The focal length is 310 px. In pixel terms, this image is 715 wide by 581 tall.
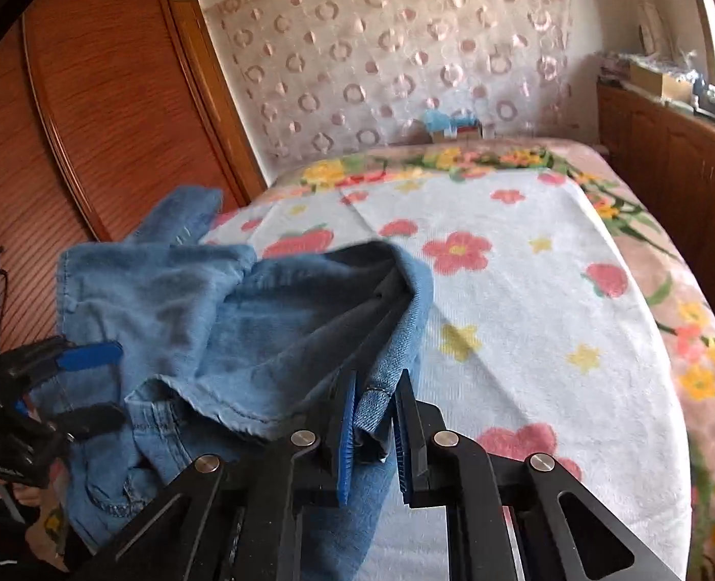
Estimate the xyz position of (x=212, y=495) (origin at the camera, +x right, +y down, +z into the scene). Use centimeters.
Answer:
(-3.4, 4.6, 5.7)

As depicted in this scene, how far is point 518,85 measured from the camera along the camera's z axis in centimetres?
146.9

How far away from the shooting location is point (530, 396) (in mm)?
162

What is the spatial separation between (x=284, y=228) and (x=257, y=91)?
6.897ft

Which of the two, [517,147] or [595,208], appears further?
[517,147]

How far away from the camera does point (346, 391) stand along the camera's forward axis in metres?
0.103

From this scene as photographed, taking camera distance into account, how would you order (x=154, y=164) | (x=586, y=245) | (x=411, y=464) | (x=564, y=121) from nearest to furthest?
(x=411, y=464), (x=586, y=245), (x=154, y=164), (x=564, y=121)

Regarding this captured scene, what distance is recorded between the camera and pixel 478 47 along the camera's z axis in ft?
4.603

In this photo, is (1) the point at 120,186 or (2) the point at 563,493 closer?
(2) the point at 563,493

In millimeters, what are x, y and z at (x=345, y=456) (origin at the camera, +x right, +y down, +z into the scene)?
(-3, 42, 75)

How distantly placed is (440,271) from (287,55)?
215.7 centimetres

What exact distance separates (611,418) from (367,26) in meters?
2.151

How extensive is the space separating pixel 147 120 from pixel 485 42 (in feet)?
5.854

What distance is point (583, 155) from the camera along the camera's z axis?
39.63 inches

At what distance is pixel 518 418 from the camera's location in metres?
0.154

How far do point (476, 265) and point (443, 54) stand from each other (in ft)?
6.265

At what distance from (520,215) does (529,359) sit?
18.5 centimetres

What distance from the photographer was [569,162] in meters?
0.969

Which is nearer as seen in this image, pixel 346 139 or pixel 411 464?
pixel 411 464

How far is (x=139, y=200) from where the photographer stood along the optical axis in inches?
34.62

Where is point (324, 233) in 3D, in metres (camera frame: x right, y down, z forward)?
(-0.037, -0.064, 0.359)

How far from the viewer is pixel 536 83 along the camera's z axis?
1.413 metres

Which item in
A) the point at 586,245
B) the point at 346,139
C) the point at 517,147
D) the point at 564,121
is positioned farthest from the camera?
the point at 346,139
